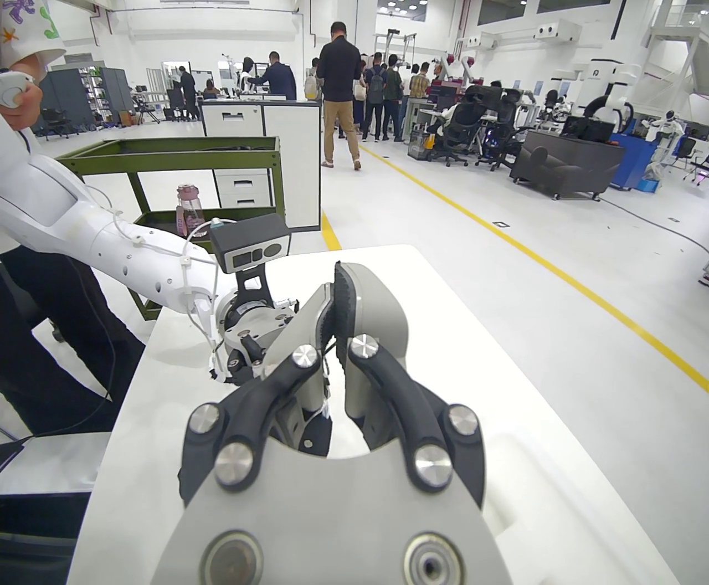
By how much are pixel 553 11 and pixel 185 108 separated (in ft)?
25.108

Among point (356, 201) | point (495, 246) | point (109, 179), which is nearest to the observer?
point (495, 246)

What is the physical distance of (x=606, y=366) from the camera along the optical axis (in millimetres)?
1162

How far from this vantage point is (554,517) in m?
0.241

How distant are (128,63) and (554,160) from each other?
8.289 meters

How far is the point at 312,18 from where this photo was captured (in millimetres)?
5479

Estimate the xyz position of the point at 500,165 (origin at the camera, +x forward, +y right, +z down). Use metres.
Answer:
(4.472, 2.733, -2.034)

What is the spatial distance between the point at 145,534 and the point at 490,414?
43.0 cm

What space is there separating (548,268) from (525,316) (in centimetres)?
68.1

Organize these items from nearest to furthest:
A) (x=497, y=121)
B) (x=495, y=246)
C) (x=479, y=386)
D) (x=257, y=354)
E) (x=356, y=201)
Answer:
(x=257, y=354), (x=479, y=386), (x=495, y=246), (x=356, y=201), (x=497, y=121)

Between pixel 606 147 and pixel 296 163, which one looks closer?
pixel 296 163

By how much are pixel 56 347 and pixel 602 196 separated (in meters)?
5.466

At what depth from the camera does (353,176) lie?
11.462ft

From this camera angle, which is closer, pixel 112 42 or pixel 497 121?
pixel 497 121

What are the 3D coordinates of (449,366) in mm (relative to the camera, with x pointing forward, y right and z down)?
(422, 170, 135)

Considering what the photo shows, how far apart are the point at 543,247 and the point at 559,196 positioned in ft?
5.467

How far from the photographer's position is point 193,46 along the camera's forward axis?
5.433m

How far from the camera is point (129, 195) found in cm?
265.2

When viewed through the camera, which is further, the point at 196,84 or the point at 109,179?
the point at 196,84

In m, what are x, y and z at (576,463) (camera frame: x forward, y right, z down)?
(0.304, 0.293, 0.226)

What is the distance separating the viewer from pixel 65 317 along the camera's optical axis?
575mm

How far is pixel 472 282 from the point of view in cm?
167.5

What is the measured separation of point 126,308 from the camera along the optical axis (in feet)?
4.544
